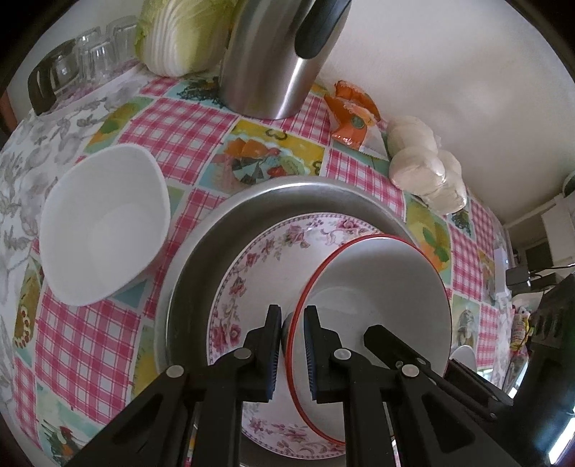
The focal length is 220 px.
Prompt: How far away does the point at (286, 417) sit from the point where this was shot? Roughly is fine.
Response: about 12 cm

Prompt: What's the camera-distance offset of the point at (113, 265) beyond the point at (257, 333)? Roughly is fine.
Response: about 5 cm

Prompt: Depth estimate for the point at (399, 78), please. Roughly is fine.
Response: about 28 cm

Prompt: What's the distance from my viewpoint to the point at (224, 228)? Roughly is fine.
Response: about 13 cm

